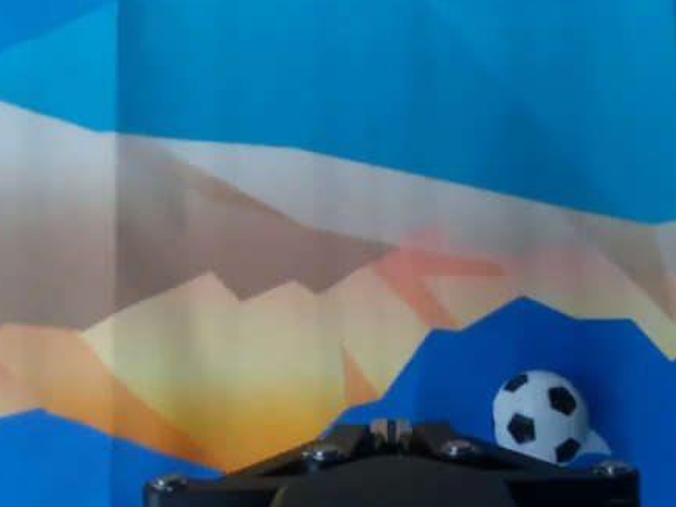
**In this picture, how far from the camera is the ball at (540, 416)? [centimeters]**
That's 24.2 cm.

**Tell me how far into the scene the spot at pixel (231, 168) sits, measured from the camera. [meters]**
0.293 m or so.

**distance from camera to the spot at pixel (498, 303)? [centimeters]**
I'd estimate 27.7 cm.

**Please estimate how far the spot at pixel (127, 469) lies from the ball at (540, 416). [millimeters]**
It comes to 165 mm.

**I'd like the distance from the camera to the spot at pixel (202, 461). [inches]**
Maybe 11.4 in.

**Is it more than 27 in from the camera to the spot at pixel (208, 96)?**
No.

